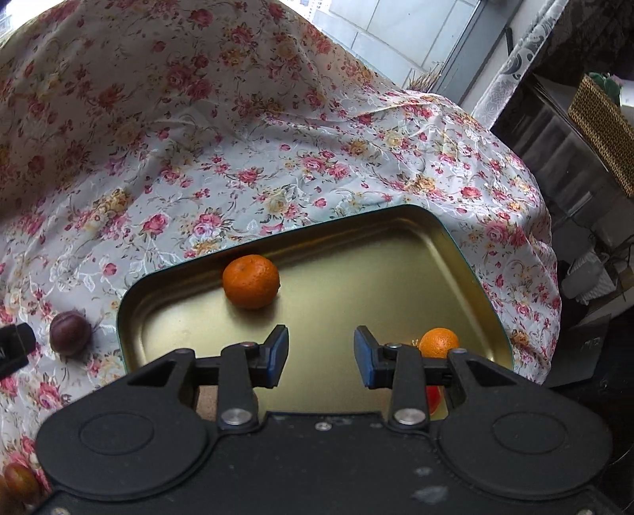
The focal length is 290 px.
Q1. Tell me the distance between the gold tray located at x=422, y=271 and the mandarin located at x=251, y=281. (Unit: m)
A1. Close to 0.170 metres.

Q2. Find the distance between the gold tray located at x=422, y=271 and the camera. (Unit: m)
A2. Estimated at 0.284 metres.

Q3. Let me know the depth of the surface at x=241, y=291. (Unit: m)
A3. That's 0.202 metres.

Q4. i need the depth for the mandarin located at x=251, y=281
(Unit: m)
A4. The mandarin located at x=251, y=281 sits about 0.203 metres away.

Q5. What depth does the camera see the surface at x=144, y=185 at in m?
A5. That's 0.258 metres.

